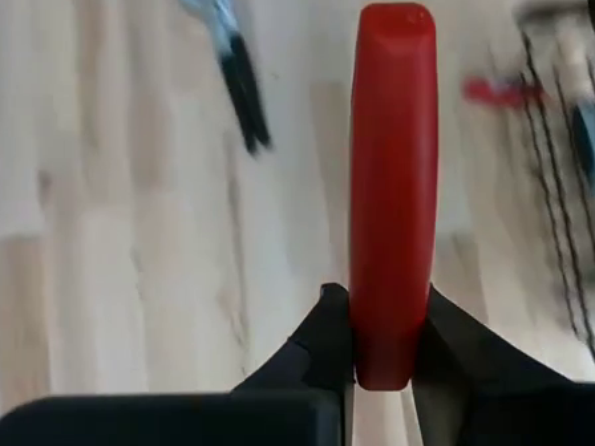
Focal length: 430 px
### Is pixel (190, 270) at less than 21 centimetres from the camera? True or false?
False.

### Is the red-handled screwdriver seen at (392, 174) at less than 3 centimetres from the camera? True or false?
False.

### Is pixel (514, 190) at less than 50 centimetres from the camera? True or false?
True.

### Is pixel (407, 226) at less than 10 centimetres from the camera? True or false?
True.

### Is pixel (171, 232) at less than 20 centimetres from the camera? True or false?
False.

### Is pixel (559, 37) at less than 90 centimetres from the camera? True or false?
True.

